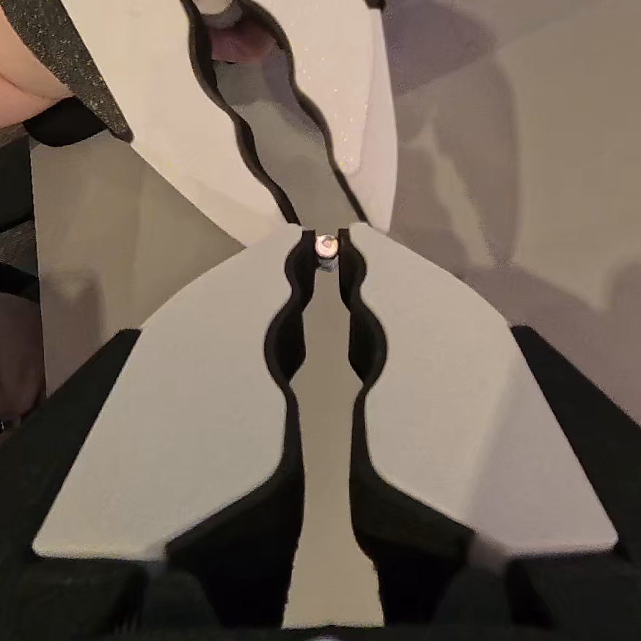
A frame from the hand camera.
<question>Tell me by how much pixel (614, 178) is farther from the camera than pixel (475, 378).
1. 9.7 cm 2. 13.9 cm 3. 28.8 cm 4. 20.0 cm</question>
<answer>4</answer>
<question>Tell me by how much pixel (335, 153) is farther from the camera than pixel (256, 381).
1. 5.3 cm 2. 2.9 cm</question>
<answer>1</answer>
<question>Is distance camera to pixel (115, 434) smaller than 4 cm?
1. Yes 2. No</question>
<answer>2</answer>
